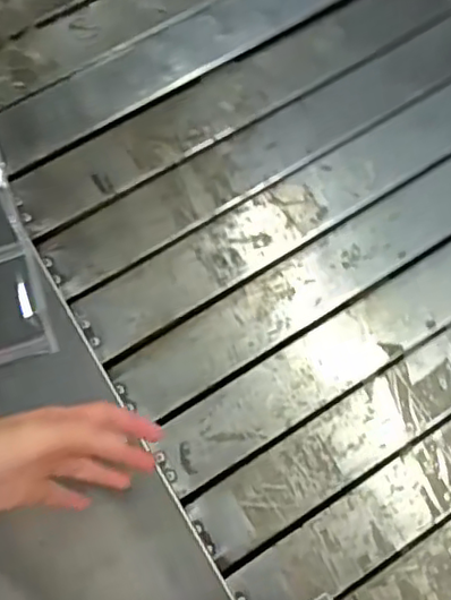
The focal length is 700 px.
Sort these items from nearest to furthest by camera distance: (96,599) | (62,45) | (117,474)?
(117,474) < (96,599) < (62,45)

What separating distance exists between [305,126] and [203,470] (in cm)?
33.8

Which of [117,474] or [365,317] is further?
[365,317]

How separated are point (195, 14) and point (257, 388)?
38.3 cm

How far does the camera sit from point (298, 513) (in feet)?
1.928

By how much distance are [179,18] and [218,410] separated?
1.292ft

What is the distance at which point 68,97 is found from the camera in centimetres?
68.3

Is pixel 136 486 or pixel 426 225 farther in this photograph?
pixel 426 225

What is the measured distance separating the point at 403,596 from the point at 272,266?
0.302 meters

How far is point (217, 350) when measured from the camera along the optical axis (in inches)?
24.48

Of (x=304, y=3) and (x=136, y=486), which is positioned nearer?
(x=136, y=486)

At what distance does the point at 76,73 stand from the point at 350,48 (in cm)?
27.5

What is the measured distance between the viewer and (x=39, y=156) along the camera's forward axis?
0.671 m

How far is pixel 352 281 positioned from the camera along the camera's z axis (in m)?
0.638

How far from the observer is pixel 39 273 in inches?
24.33

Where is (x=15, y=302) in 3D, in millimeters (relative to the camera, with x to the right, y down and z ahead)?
(-177, 2, 605)

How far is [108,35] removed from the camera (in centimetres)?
70.4

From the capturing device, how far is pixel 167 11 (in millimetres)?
706

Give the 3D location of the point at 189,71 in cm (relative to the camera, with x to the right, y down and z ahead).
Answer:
(-3.5, -22.6, 68.9)

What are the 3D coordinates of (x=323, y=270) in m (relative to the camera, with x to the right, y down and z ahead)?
(0.091, -0.028, 0.640)

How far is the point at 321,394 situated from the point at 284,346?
0.053 meters

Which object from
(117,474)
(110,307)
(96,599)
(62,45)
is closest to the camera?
(117,474)

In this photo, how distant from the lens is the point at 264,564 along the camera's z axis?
57.8cm
